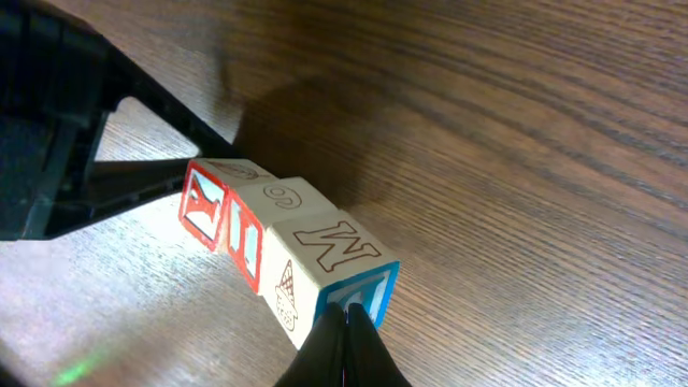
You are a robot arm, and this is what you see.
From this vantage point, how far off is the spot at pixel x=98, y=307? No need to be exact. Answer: 0.23 meters
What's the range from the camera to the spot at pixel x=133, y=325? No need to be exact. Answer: 0.22 meters
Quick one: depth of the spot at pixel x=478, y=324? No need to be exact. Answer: 0.14 meters
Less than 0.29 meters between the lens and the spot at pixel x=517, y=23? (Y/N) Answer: Y
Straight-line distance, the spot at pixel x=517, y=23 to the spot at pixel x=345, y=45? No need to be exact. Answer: 0.06 meters
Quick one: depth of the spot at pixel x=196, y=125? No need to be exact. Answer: 0.14 meters
